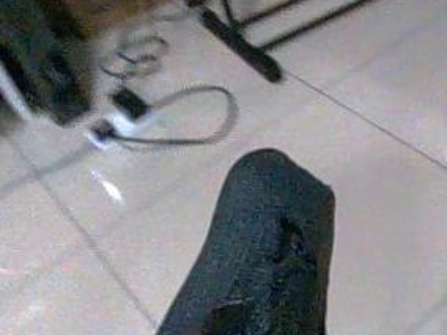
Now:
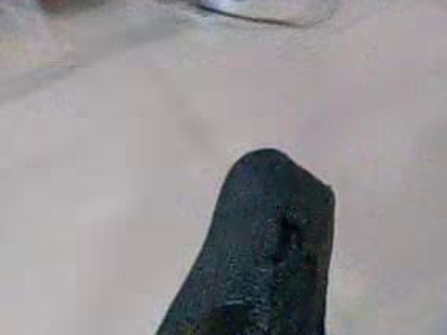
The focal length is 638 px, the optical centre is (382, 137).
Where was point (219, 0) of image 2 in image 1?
[119, 123]
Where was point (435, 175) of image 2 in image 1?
[344, 298]
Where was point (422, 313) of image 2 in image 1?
out of view
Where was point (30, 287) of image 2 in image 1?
out of view
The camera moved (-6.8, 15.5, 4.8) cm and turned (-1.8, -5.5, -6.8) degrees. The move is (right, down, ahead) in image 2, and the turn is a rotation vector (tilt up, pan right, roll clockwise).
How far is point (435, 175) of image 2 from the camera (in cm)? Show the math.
Same point in image 1: (344, 298)
Lens distortion: small
Corrected for the turn = (344, 298) rotated by (1.8, 5.5, 6.8) degrees = (388, 275)
Shift in y = 275 − 175 = 100 px
Pixels from centre = 275 − 137 = 138 px
Depth = (focal length × move down − pixels from centre × move ahead) ÷ shift = (638 × 15.5 − 138 × 4.8) ÷ 100 = (9889 − 662.4) ÷ 100 = 9226.6 ÷ 100 = 92.3 cm
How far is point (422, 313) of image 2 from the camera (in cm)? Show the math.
Same point in image 1: out of view, so can't triangulate
Estimated depth ≈ 78.5 cm
